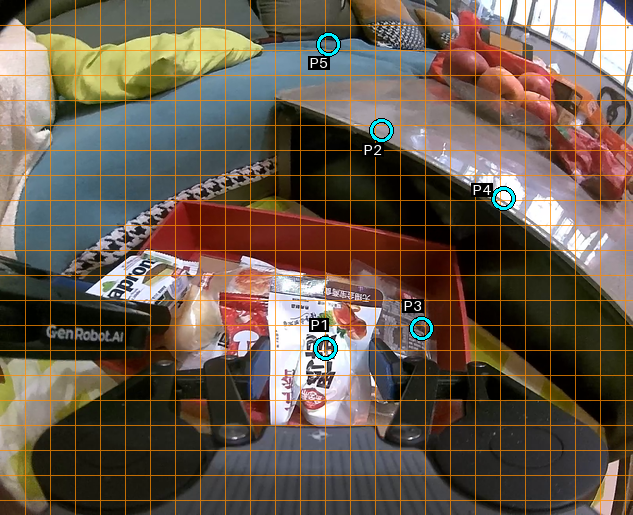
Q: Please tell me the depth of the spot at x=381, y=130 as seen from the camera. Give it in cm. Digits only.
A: 24.4
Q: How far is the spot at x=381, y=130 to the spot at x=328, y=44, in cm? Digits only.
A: 63.6
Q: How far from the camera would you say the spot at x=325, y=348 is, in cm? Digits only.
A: 14.2
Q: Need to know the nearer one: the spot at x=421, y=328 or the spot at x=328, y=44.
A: spot at x=421, y=328
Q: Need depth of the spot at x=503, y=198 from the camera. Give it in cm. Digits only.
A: 19.3
